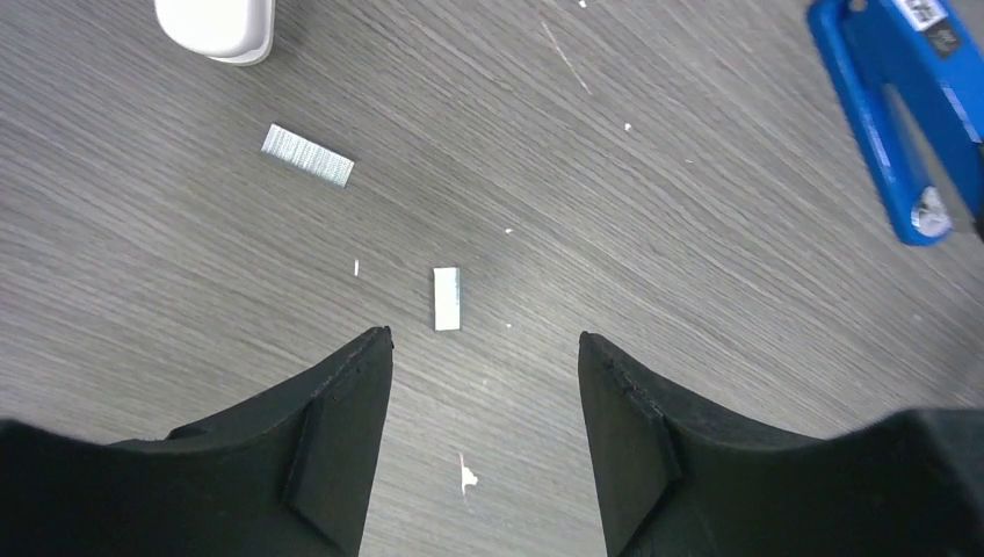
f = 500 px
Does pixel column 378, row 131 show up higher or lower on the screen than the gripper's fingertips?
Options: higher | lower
higher
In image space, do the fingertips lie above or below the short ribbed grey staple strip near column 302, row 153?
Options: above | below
below
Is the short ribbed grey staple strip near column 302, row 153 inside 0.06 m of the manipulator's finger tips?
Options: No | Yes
No
